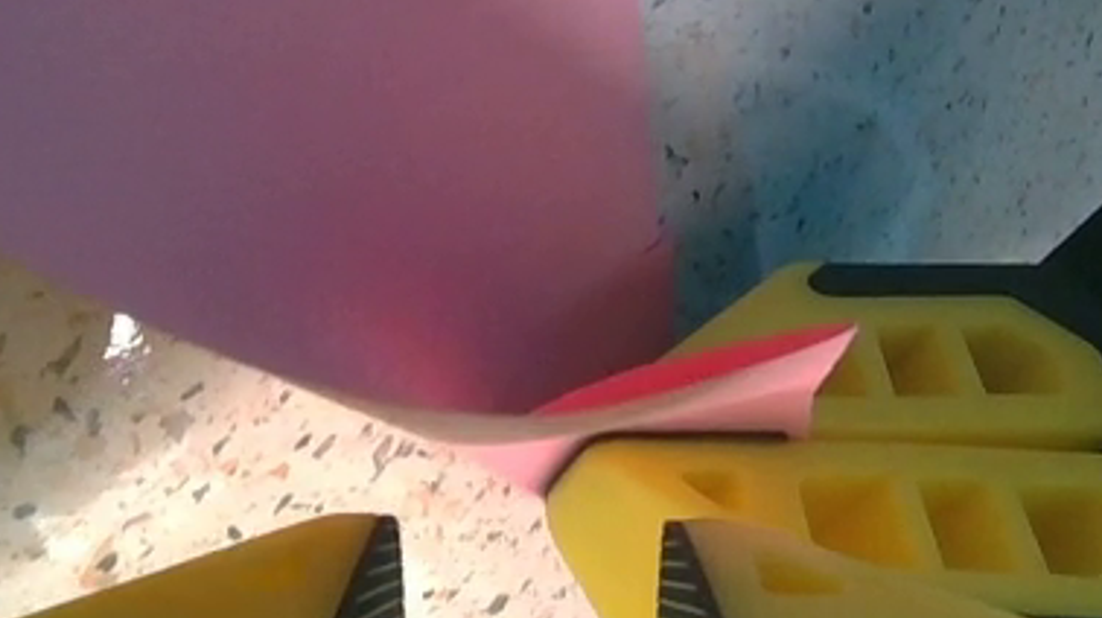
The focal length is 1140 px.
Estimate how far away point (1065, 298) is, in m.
0.144
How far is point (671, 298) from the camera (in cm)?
15.9
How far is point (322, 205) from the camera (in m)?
0.106
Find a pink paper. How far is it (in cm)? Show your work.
Location: (759, 386)
Opposite edges: (467, 454), (823, 378)
Size in pixels = sqrt((823 - 467)**2 + (454 - 378)**2) = 364 px
True size ~ 3.7 cm
Distance from the camera = focal length * true size / size in pixels = 1140 * 3.7 / 364 = 11.6 cm
